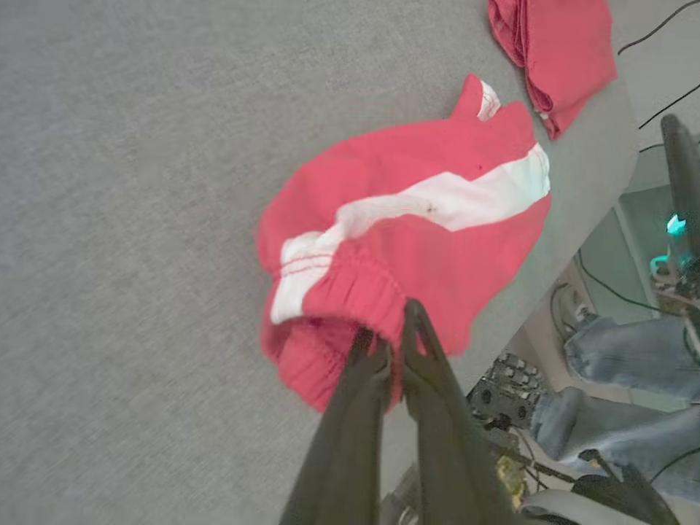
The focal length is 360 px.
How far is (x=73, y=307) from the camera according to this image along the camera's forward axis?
0.172m

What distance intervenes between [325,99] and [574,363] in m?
0.969

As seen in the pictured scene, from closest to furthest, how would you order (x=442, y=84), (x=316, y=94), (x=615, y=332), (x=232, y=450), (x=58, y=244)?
(x=58, y=244) < (x=232, y=450) < (x=316, y=94) < (x=442, y=84) < (x=615, y=332)

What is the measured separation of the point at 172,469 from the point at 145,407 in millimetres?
37

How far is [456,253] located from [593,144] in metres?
0.358

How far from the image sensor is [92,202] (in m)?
0.178

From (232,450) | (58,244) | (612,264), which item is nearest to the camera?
(58,244)

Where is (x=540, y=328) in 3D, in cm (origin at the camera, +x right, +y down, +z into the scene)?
(50.6, 17.5, 88.5)

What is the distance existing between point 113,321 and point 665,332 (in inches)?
37.44

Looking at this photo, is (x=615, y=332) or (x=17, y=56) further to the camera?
(x=615, y=332)

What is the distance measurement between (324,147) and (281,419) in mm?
169

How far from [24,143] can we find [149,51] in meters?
0.073

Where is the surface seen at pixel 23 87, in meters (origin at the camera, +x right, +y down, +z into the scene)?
(-0.145, -0.078, 0.171)

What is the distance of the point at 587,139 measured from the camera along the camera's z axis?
40.7 cm

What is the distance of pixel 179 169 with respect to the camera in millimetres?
195

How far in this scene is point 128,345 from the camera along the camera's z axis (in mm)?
180

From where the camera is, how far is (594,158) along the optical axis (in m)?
0.420

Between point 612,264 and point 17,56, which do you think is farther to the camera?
point 612,264

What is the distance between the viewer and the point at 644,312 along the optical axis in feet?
2.985

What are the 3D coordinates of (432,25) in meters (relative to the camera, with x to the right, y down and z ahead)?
(0.066, -0.191, 0.284)

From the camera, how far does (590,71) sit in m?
0.370

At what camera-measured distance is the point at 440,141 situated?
0.225 m
